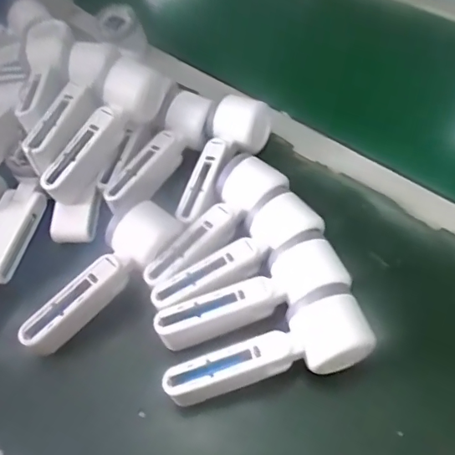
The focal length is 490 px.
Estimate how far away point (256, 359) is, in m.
0.360
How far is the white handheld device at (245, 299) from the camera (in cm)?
41.8
